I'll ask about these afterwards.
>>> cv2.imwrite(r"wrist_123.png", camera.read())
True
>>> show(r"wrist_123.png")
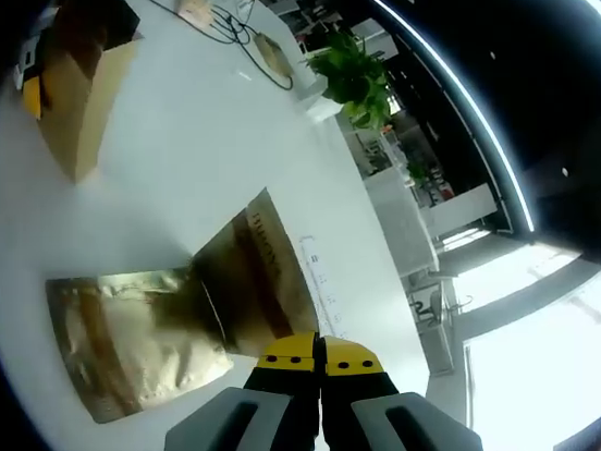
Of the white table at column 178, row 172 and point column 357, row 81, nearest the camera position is the white table at column 178, row 172.
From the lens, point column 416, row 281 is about 224 centimetres away.
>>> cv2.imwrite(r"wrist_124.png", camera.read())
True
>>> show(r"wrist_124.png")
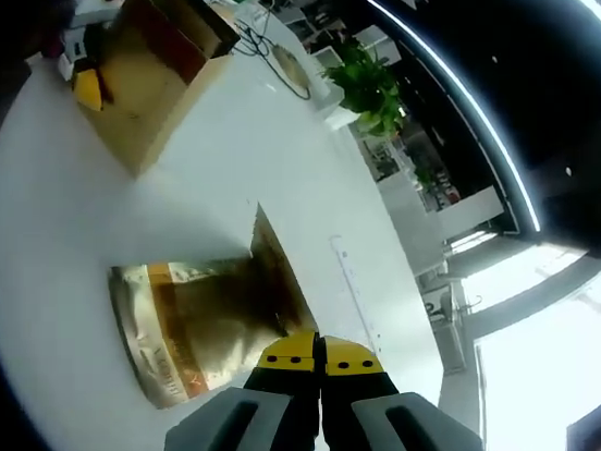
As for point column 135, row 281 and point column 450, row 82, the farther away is point column 450, row 82.
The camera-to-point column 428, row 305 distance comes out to 205 centimetres.
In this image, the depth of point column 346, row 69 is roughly 59 centimetres.
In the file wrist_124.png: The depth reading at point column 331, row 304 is 37 centimetres.
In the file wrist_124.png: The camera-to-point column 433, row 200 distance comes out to 496 centimetres.
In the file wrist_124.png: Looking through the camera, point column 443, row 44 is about 233 centimetres away.
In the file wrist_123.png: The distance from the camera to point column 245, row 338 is 18 centimetres.
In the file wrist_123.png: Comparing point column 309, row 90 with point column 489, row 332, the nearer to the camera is point column 309, row 90.
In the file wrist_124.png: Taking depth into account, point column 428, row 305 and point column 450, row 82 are 396 centimetres apart.
